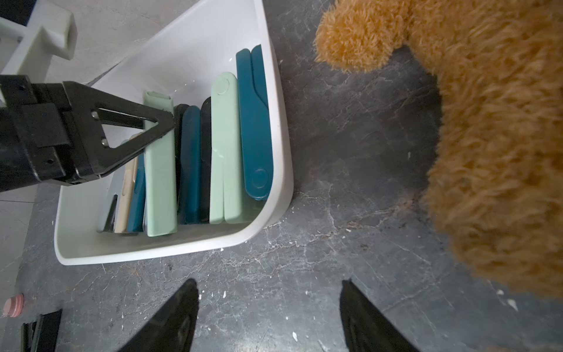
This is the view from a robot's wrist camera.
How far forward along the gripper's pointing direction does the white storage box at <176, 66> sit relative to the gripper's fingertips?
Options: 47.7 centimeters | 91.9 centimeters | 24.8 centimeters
24.8 centimeters
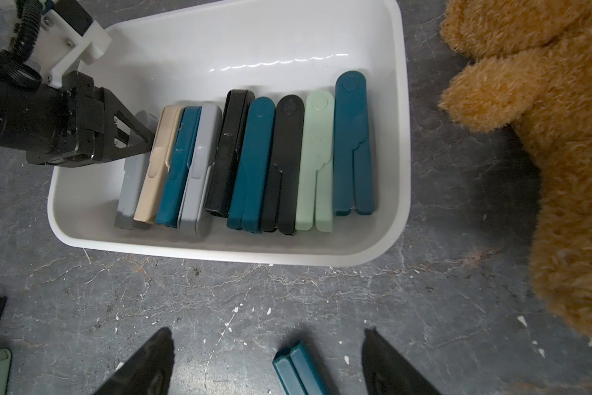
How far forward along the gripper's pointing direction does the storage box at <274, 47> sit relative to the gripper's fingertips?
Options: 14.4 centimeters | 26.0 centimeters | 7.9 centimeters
26.0 centimeters
